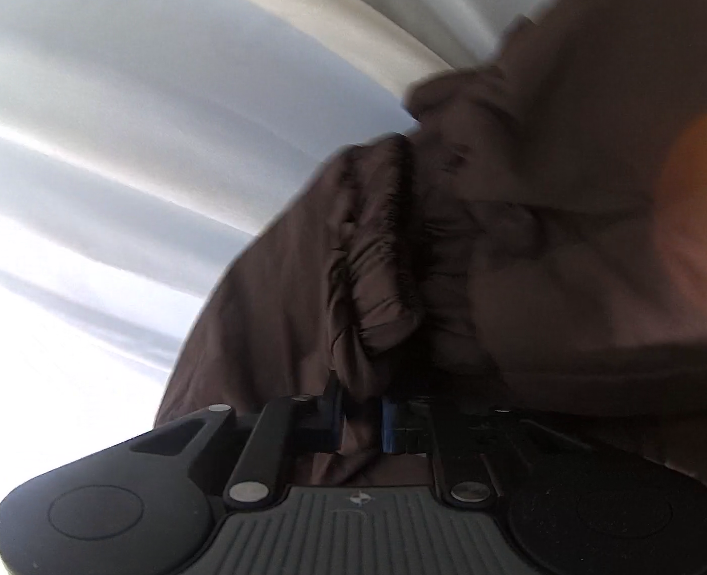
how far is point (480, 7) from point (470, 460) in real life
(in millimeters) Approximately 301 mm.
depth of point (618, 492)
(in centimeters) Roughly 4.6 cm.
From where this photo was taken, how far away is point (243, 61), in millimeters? Approximately 234 mm.
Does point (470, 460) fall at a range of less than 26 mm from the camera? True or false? False
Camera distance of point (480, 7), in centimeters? I'd estimate 21.5 cm.
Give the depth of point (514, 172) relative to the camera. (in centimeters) Roughly 12.7 cm from the viewpoint.
